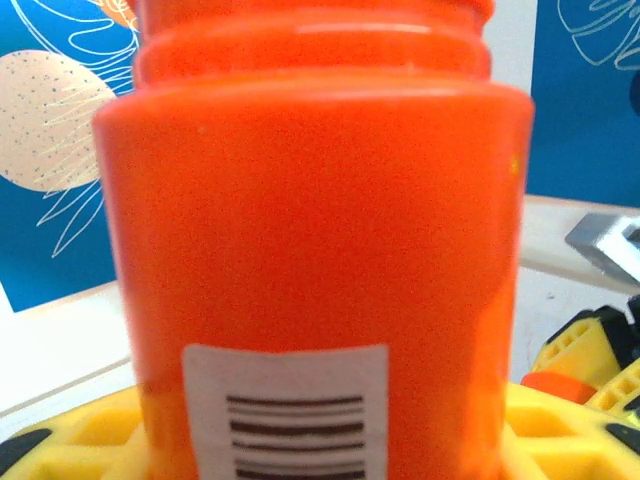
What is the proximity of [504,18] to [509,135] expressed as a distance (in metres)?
0.838

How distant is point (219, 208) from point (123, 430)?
0.051 meters

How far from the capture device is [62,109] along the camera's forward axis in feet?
1.668

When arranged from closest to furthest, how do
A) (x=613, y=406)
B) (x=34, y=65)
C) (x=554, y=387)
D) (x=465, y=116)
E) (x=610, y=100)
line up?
(x=465, y=116) → (x=613, y=406) → (x=554, y=387) → (x=34, y=65) → (x=610, y=100)

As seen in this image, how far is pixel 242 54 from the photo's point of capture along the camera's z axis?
1.77 inches

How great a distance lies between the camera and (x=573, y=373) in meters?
0.253

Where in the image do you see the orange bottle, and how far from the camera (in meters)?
(315, 230), 0.043 meters

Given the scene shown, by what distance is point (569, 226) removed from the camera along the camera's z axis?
72.0 cm

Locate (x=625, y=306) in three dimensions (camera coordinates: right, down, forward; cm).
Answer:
(46.8, 10.3, 59.7)

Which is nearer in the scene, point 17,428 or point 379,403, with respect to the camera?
point 379,403

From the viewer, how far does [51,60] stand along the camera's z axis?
0.487 metres

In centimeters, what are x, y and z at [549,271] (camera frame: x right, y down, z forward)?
(43.7, 6.1, 74.5)

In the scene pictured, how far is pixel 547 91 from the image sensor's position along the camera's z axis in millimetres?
692

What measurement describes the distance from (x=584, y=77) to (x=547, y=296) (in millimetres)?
367

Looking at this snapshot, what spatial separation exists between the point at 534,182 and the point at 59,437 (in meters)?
0.838

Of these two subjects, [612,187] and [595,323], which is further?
[612,187]

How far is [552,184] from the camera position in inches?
28.57

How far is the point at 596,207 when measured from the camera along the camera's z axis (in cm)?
67.7
